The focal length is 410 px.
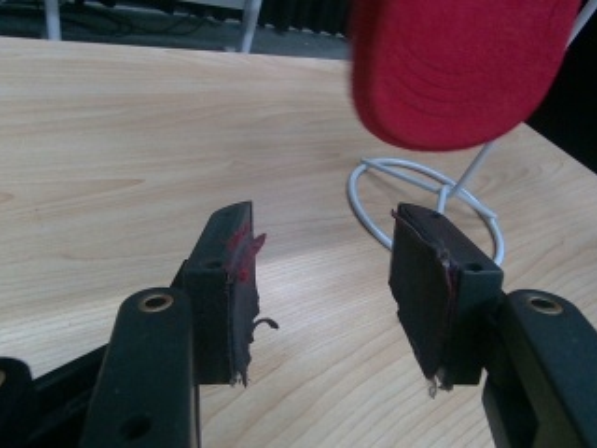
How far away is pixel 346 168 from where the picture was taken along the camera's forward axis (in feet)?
1.153

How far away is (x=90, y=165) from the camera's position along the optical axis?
0.254 m

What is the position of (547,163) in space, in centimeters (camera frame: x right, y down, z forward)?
(31.4, -7.7, 51.7)

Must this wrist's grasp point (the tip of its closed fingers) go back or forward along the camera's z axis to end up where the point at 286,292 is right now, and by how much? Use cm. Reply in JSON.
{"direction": "forward", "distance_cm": 11.9}

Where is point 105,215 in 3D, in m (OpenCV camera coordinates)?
(-0.111, -0.005, 0.230)

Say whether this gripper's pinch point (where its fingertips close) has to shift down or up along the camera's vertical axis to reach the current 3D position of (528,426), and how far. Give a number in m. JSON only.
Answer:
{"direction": "down", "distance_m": 0.024}

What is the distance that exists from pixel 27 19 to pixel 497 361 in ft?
6.546

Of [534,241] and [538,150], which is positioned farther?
[538,150]

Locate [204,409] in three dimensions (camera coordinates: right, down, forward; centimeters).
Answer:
(-4.1, 8.0, 17.2)

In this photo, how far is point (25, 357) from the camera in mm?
163

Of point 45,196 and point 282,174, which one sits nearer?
point 45,196

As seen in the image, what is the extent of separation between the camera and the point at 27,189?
0.735ft

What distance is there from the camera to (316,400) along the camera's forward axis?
19.2cm

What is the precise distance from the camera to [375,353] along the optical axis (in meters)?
0.222

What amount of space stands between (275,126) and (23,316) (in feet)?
0.823

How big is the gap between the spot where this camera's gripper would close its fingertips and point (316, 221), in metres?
0.174

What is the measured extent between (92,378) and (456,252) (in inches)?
2.75

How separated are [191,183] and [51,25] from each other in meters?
1.459

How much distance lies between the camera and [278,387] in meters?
0.191

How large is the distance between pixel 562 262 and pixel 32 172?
411 millimetres

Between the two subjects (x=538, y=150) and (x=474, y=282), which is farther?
(x=538, y=150)

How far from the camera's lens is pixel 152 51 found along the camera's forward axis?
392 mm

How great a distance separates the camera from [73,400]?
0.064m

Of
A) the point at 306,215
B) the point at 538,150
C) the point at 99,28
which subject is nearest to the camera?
the point at 306,215

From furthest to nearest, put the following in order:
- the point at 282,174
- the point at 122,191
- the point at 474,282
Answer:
1. the point at 282,174
2. the point at 122,191
3. the point at 474,282

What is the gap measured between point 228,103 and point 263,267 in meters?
0.190

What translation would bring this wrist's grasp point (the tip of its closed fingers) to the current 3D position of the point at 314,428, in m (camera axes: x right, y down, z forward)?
(0.001, 0.085, 0.068)
